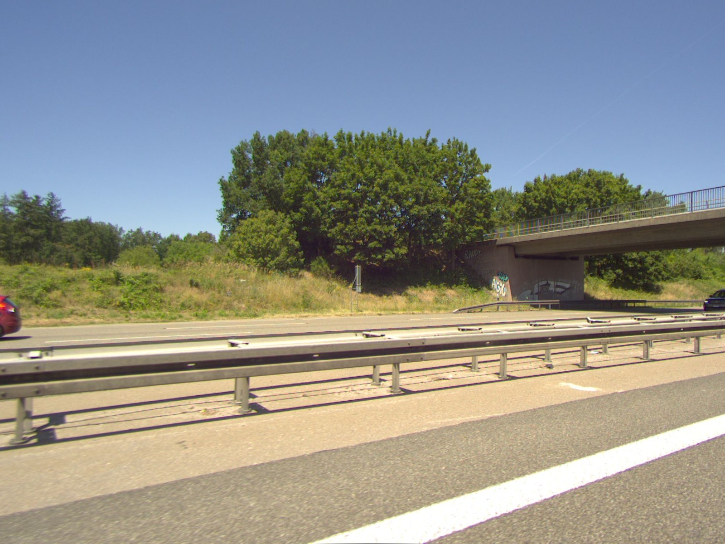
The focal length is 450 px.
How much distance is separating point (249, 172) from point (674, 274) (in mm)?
61717

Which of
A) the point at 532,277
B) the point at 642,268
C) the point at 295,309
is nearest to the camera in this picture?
the point at 295,309

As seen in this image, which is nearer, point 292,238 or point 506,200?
point 292,238

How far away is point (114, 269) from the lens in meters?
25.4

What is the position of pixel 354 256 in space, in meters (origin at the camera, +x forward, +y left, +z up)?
(37.30, 0.64, 1.22)

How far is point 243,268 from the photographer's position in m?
30.4

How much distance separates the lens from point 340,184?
39.3m

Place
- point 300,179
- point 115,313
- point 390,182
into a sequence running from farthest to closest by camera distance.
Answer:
1. point 300,179
2. point 390,182
3. point 115,313

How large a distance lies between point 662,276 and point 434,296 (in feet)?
141

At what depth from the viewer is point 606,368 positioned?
23.9 ft

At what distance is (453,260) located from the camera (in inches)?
1868

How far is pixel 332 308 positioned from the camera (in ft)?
93.0

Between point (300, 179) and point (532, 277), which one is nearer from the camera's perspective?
point (300, 179)

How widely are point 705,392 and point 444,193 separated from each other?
36705 mm

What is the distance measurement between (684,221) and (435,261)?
21593 millimetres

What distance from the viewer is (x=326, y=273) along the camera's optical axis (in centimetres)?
3935

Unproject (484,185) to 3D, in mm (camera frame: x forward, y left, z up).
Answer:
(43895, -12121, 8250)

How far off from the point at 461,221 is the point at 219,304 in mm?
24085

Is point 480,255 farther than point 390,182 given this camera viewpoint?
Yes

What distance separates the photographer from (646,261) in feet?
176

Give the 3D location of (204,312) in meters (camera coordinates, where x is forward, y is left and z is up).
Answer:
(24.70, 8.67, -2.12)

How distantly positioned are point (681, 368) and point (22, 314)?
16.7 meters

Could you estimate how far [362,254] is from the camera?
120 feet
